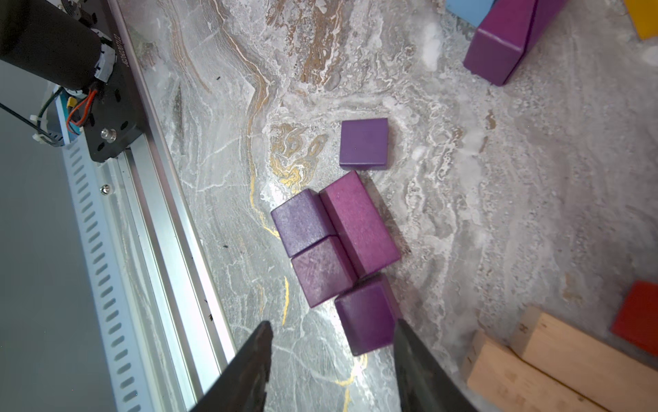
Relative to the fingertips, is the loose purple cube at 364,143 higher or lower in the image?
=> Higher.
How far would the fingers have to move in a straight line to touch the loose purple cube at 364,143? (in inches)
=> 4.1
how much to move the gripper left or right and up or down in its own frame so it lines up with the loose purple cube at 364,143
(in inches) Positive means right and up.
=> (0.8, 2.1)
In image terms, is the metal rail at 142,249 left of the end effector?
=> Yes.
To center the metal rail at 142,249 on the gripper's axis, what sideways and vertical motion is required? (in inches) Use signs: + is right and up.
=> (-6.9, -1.8)
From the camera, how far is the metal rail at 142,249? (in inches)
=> 8.4
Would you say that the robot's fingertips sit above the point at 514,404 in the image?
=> Yes.
